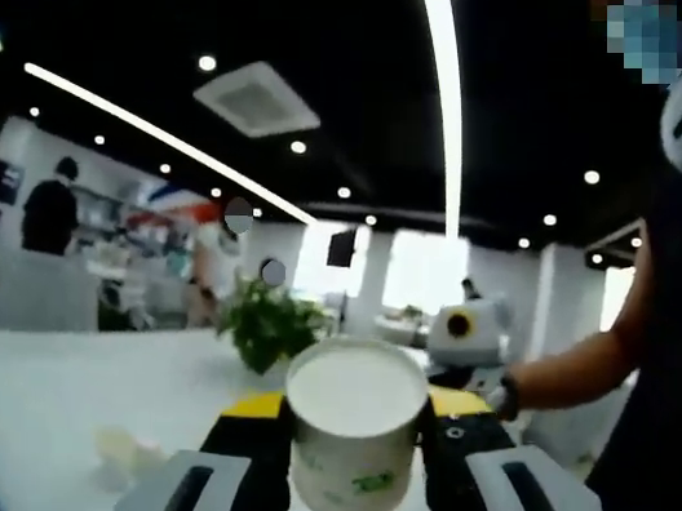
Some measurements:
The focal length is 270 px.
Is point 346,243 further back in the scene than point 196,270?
yes
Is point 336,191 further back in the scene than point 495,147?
yes
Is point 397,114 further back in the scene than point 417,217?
no
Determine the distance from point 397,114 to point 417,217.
2.66 m
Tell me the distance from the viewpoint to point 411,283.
5.47 m
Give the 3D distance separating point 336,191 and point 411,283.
2.35 m
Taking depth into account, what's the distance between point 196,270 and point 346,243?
1.26 m
